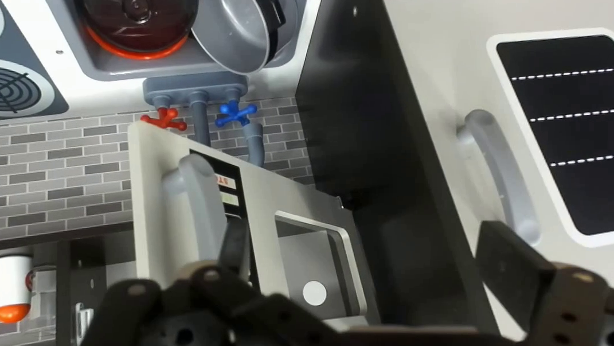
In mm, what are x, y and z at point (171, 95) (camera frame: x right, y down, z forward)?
(-168, -96, 516)

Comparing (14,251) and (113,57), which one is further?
(113,57)

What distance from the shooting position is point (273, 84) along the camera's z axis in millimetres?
595

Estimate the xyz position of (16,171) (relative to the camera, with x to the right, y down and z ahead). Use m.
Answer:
(-0.368, -0.002, 0.516)

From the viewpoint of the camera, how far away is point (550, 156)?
32.0 cm

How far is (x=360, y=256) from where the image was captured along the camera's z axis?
417 mm

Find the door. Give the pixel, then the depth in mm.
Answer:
[264,199], 312 mm

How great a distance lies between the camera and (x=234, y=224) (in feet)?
0.478

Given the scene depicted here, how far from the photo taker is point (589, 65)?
36.6 cm

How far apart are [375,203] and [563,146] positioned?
15.2 cm

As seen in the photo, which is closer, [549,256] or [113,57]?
[549,256]

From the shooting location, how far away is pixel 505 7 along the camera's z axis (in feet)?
1.235

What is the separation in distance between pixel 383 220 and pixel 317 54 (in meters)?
0.227

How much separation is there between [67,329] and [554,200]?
0.400 m

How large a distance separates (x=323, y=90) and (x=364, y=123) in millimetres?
125

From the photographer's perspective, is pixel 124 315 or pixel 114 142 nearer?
pixel 124 315

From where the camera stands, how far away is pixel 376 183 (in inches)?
15.13

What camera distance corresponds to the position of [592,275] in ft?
0.391
